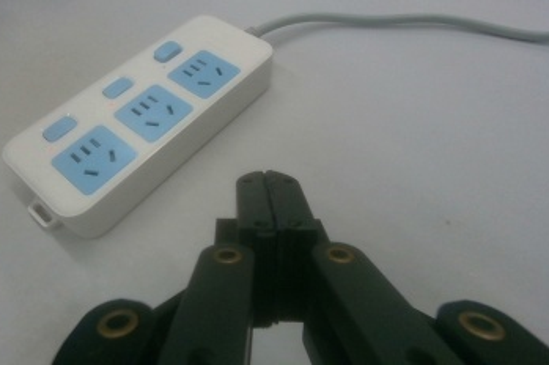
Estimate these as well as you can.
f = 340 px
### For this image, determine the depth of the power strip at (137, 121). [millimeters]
The depth is 192 millimeters.

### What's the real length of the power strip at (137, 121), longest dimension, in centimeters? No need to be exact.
Somewhere around 18 centimeters.

